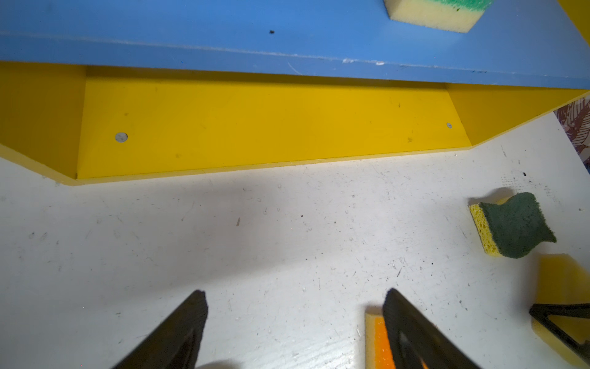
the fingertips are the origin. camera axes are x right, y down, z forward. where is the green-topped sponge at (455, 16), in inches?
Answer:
4.3, -6.0, 1.8
